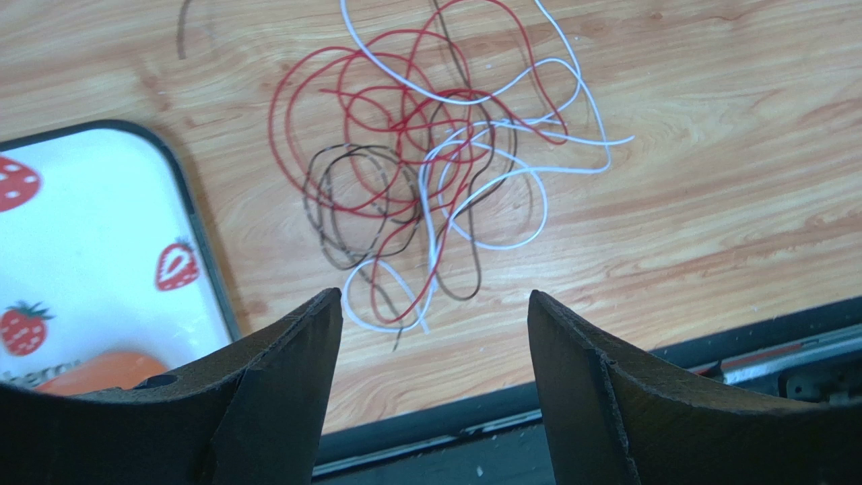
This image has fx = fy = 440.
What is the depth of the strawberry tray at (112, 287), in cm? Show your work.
Real size ≈ 16.6 cm
Edges: (83, 125), (119, 355)
Size in the image = √((119 − 83)² + (355 − 125)²) = 233 px
Depth = focal length × real size / size in the image = 440 × 16.6 / 233 = 31.3 cm
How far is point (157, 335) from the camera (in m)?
0.32
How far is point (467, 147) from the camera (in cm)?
32.8
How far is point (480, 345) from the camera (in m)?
0.35
